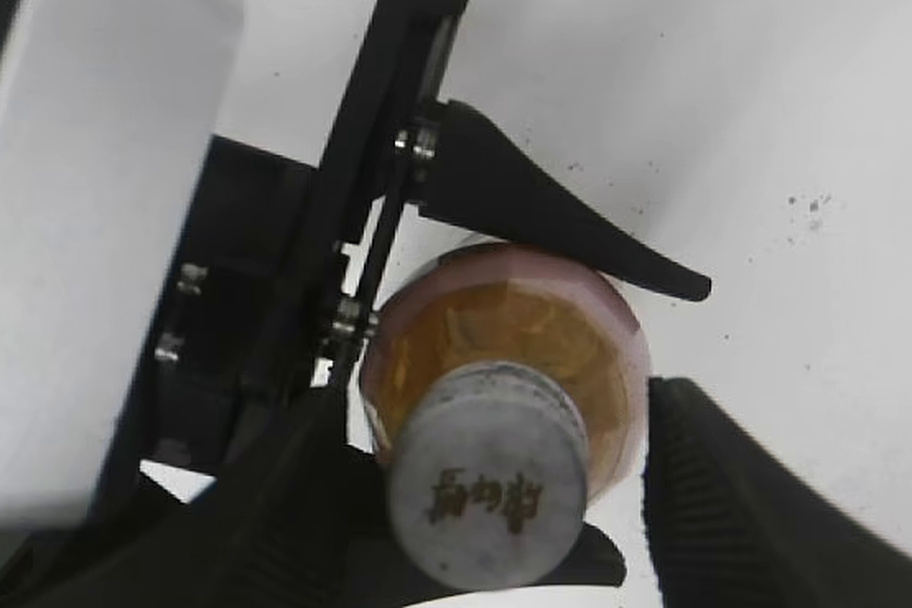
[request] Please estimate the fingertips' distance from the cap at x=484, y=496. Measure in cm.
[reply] 0.8 cm
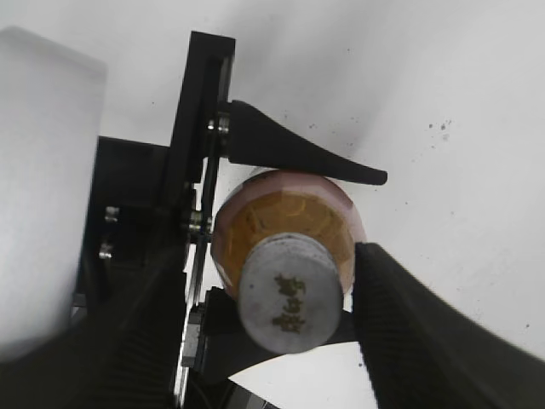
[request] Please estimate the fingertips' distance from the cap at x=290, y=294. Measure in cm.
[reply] 0.9 cm
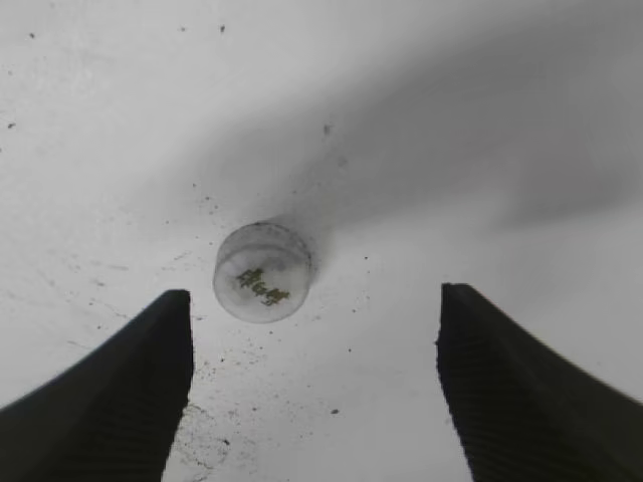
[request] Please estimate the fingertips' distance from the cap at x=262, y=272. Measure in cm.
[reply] 2.9 cm
